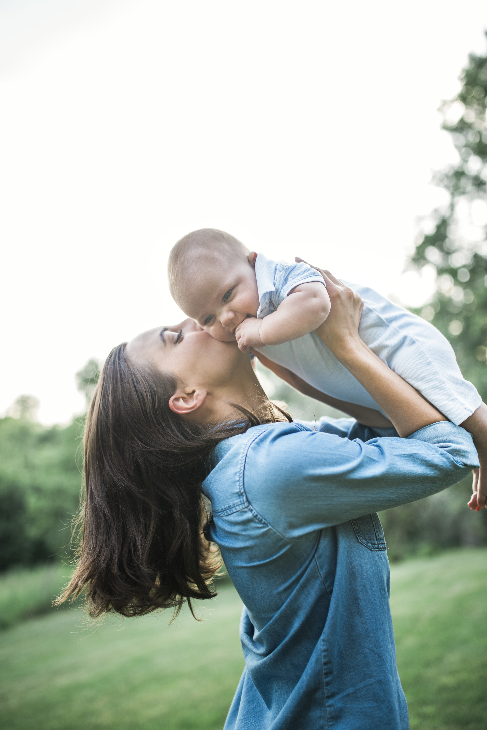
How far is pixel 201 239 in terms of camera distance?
6.81 feet

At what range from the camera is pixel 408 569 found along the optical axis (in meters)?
12.9

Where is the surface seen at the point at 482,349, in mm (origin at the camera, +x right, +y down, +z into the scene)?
(6493, -426, 12773)

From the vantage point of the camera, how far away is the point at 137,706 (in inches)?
217

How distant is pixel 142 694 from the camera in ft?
19.4

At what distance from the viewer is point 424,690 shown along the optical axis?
473cm

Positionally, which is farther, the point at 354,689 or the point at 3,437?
the point at 3,437

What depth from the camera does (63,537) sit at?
18672 millimetres

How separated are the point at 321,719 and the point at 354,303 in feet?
4.19

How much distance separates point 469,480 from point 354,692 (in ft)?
41.4

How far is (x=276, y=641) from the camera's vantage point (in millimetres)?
1433

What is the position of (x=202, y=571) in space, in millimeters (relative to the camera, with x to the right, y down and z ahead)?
(-167, 836, 1902)

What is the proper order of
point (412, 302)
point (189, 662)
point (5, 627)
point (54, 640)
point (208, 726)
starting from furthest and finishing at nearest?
point (412, 302) > point (5, 627) > point (54, 640) > point (189, 662) > point (208, 726)

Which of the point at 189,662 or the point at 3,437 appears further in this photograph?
the point at 3,437

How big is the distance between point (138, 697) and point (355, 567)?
592 centimetres

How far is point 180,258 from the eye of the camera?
6.81 ft

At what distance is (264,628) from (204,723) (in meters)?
4.32

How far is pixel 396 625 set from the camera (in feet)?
23.5

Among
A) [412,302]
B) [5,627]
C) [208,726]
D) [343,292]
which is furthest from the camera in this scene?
[412,302]

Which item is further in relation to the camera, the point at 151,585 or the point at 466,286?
the point at 466,286

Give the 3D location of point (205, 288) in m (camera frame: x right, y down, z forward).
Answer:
(-0.16, -0.32, 1.96)

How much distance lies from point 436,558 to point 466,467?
16.1m

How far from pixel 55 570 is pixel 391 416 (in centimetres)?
1591
